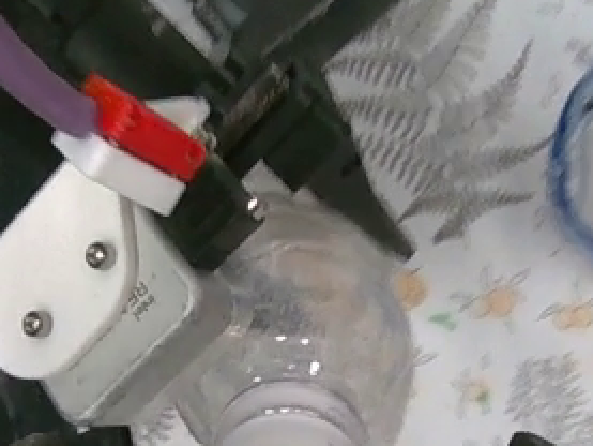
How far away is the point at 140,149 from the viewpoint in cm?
14.1

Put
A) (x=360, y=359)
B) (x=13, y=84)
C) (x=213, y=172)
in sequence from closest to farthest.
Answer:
(x=13, y=84)
(x=213, y=172)
(x=360, y=359)

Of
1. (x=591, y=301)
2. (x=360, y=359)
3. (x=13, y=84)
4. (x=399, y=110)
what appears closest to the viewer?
(x=13, y=84)

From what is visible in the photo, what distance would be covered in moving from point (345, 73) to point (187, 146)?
280 mm

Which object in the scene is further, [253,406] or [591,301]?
[591,301]

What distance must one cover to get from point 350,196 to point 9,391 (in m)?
0.283

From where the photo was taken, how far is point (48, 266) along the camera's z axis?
0.168m

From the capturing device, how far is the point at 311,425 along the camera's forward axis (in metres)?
0.154

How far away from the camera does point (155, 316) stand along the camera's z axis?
6.33 inches

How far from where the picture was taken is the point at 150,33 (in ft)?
0.763

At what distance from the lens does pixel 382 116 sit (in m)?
0.409

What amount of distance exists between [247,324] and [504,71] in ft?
0.843

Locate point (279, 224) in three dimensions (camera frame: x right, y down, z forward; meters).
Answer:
(-0.004, 0.001, 0.203)

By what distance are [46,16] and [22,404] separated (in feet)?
0.955

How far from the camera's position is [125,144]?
139 mm

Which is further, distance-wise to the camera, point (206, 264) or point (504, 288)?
point (504, 288)

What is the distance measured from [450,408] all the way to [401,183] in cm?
10.8

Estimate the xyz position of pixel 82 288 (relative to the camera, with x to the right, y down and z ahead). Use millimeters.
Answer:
(-42, 13, 164)

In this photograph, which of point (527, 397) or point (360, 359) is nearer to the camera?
point (360, 359)

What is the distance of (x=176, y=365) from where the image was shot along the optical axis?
16.8cm

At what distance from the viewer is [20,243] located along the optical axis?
17.1cm

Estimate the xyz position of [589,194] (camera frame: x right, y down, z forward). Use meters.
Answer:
(0.076, -0.007, 0.220)
